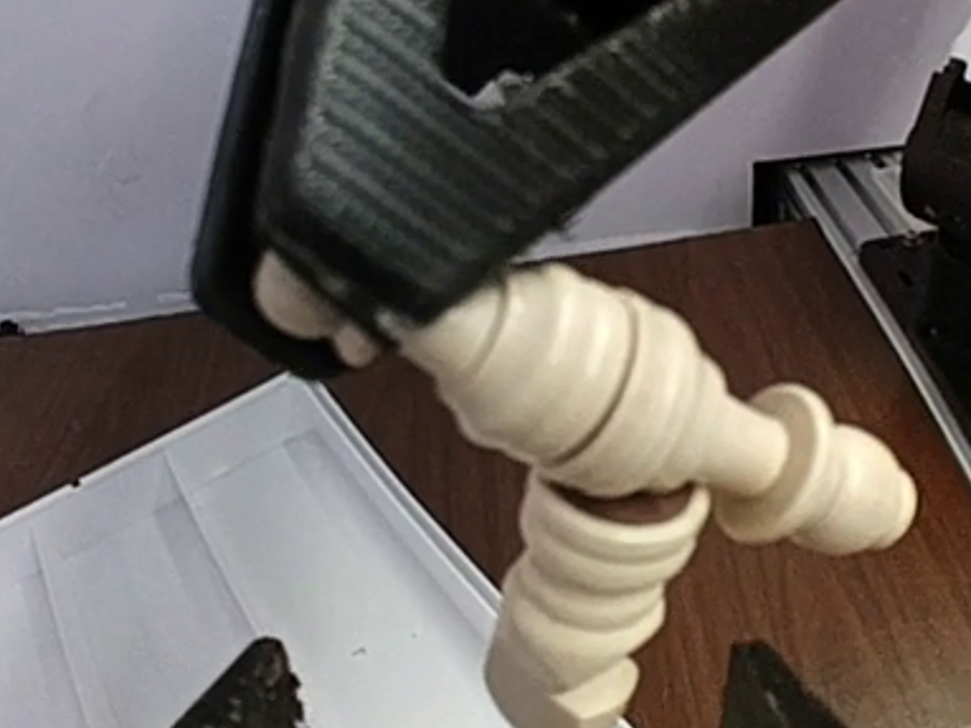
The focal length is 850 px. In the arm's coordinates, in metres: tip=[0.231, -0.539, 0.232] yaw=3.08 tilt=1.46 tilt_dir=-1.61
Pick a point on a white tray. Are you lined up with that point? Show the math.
White tray: pixel (41, 648)
Where the gripper would land if it went straight down: (511, 685)
Gap right in the picture ~ -0.265 m
Gap up in the picture ~ 0.134 m
Picture right, in the arm's axes = (cos(yaw), sin(yaw)) = (cos(3.08), sin(3.08)) = (-0.998, 0.062)
Picture up, in the arm's axes = (-sin(yaw), cos(yaw)) = (-0.062, -0.998)
Move = gap right * picture right + gap up * picture up = -0.265 * (-0.998, 0.062) + 0.134 * (-0.062, -0.998) = (0.256, -0.150) m
Goal = tip + move = (0.231, -0.539) + (0.256, -0.150) = (0.487, -0.689) m
Distance to move = sqrt(0.256**2 + (-0.150)**2) = 0.297 m
Lined up (within 0.02 m)? 0.297 >= 0.02, so no
